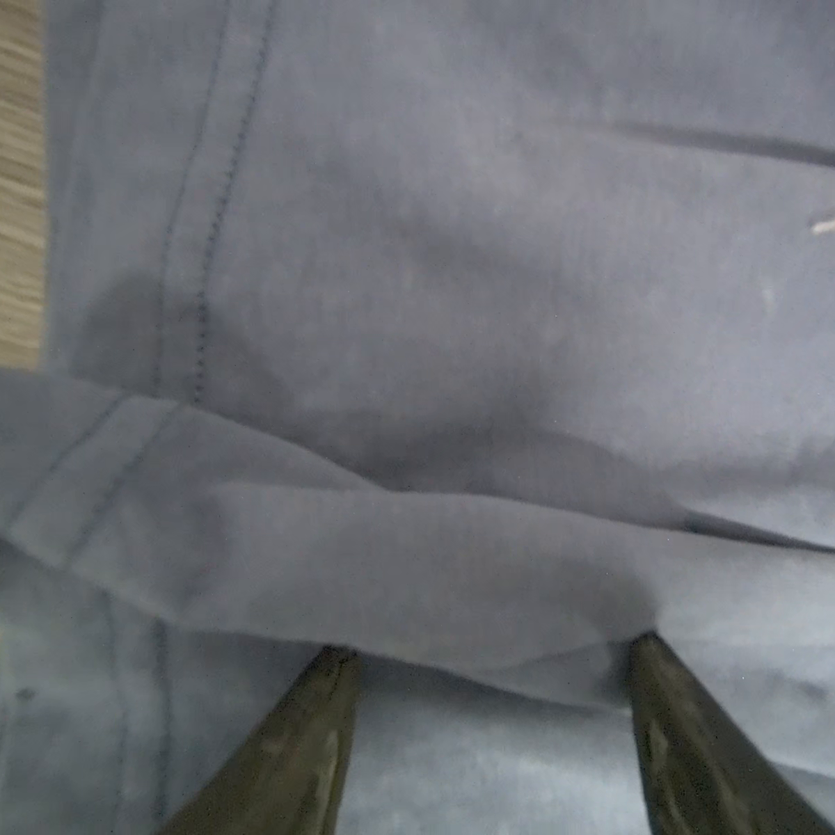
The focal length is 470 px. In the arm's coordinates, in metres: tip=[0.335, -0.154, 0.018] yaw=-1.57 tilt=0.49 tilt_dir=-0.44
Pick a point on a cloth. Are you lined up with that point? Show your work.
Cloth: pixel (572, 325)
Going straight down, the gripper lands at: (477, 663)
Offset right in the picture ≈ 0.019 m
Offset up in the picture ≈ 0.066 m
Picture right, in the arm's axes = (cos(yaw), sin(yaw)) = (cos(-1.57), sin(-1.57)) = (0.001, -1.000)
Picture up, in the arm's axes = (-sin(yaw), cos(yaw)) = (1.000, 0.001)
Move = offset right × picture right + offset up × picture up = 0.019 × (0.001, -1.000) + 0.066 × (1.000, 0.001) = (0.066, -0.019) m
Target = tip + move = (0.335, -0.154) + (0.066, -0.019) = (0.401, -0.173) m
Length of the move = √(0.066² + (-0.019)²) = 0.069 m
Lined up (within 0.02 m)? 0.069 ≥ 0.02, so no
